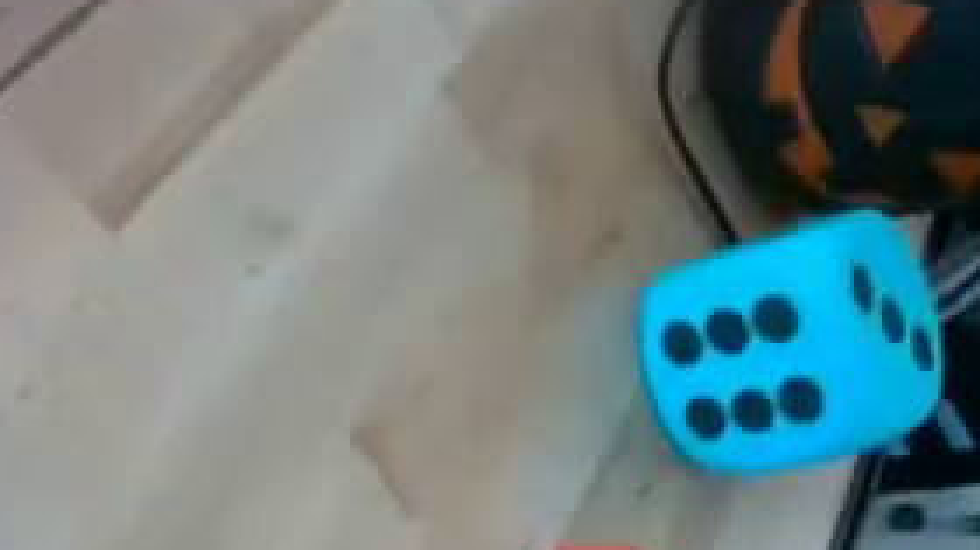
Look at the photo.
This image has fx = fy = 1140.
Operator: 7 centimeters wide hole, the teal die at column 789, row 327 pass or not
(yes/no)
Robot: No.
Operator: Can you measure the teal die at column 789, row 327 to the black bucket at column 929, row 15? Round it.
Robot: Approximately 13 centimeters.
